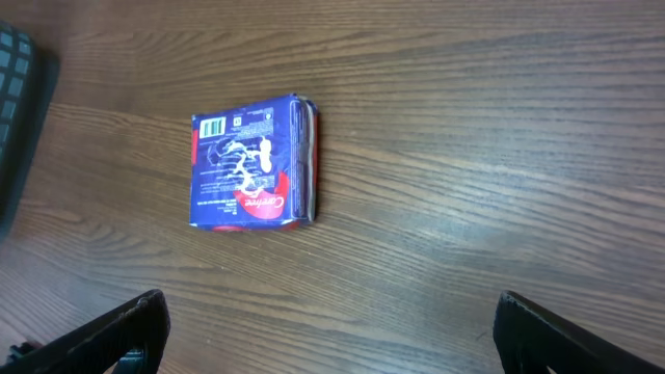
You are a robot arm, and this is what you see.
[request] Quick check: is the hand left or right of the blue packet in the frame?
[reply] right
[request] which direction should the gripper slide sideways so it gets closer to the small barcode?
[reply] left
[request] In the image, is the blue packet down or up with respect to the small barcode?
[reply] down
